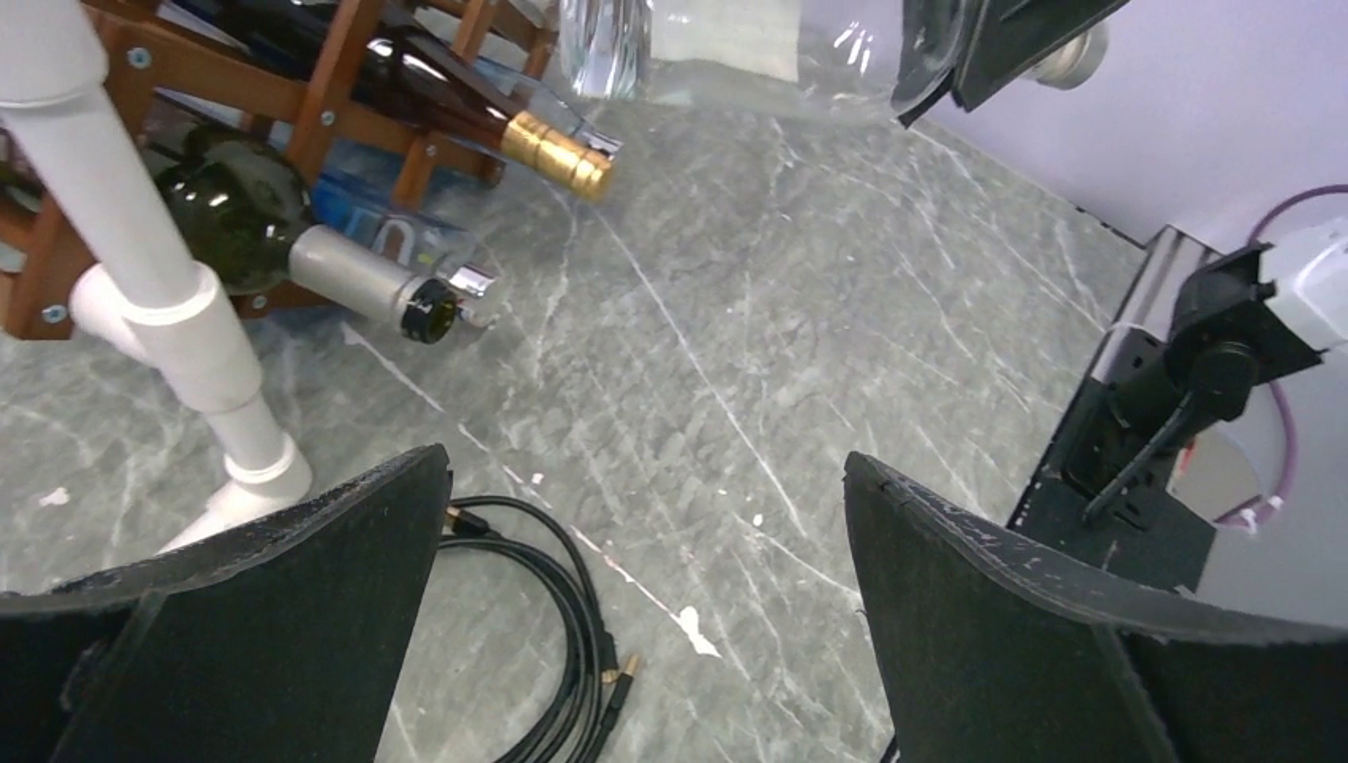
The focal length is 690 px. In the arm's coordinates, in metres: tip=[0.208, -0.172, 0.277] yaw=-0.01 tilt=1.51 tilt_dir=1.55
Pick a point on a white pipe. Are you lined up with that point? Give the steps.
White pipe: at (151, 302)
Where the gripper would land if lowered vertically: (574, 704)
Error right in the image ≈ -0.172 m
Error up in the image ≈ 0.092 m
Image right, in the arm's axes = (cos(yaw), sin(yaw)) = (cos(-0.01), sin(-0.01)) = (1.000, -0.010)
Image up, in the arm's axes = (-sin(yaw), cos(yaw)) = (0.010, 1.000)
Move = error right * image right + error up * image up = -0.172 * (1.000, -0.010) + 0.092 * (0.010, 1.000) = (-0.171, 0.094) m
Target = tip + move = (0.208, -0.172) + (-0.171, 0.094) = (0.037, -0.078) m
Length of the move = sqrt((-0.171)^2 + 0.094^2) = 0.195 m
Lined up (within 0.02 m)? 0.195 >= 0.02, so no
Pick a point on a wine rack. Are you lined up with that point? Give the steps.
Wine rack: at (161, 56)
Where the gripper would land if lowered vertically: (574, 704)
Error right in the image ≈ -0.189 m
Error up in the image ≈ 0.180 m
Image right, in the arm's axes = (cos(yaw), sin(yaw)) = (cos(-0.01), sin(-0.01)) = (1.000, -0.010)
Image up, in the arm's axes = (-sin(yaw), cos(yaw)) = (0.010, 1.000)
Move = error right * image right + error up * image up = -0.189 * (1.000, -0.010) + 0.180 * (0.010, 1.000) = (-0.187, 0.182) m
Target = tip + move = (0.208, -0.172) + (-0.187, 0.182) = (0.021, 0.010) m
Length of the move = sqrt((-0.187)^2 + 0.182^2) = 0.261 m
Lined up (within 0.02 m)? 0.261 >= 0.02, so no
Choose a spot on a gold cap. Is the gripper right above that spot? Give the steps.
Gold cap: at (568, 162)
Where the gripper would land if lowered vertically: (574, 704)
Error right in the image ≈ -0.037 m
Error up in the image ≈ 0.268 m
Image right, in the arm's axes = (cos(yaw), sin(yaw)) = (cos(-0.01), sin(-0.01)) = (1.000, -0.010)
Image up, in the arm's axes = (-sin(yaw), cos(yaw)) = (0.010, 1.000)
Move = error right * image right + error up * image up = -0.037 * (1.000, -0.010) + 0.268 * (0.010, 1.000) = (-0.034, 0.268) m
Target = tip + move = (0.208, -0.172) + (-0.034, 0.268) = (0.174, 0.096) m
Length of the move = sqrt((-0.034)^2 + 0.268^2) = 0.270 m
Lined up (within 0.02 m)? 0.270 >= 0.02, so no
